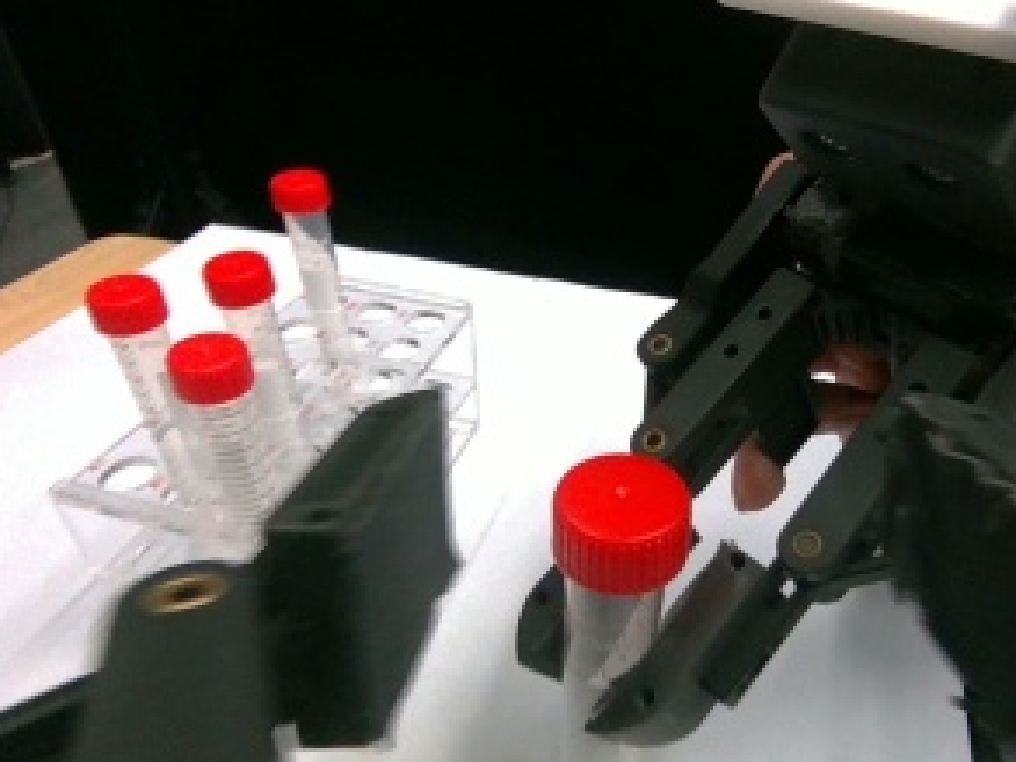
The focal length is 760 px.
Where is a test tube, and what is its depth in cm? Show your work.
Pixel: (297, 186)
Edges: (297, 168), (324, 357)
Apparent size = √((324 - 297)² + (357 - 168)²) = 191 px
Physical size ≈ 7.7 cm
Distance from the camera = focal length · physical size / apparent size = 760 · 7.7 / 191 = 30.6 cm
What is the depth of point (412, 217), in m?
1.153
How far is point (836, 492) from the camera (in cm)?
13.0
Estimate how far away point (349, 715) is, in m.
0.078
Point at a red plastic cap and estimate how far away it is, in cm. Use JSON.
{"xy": [210, 374], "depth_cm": 20.0}
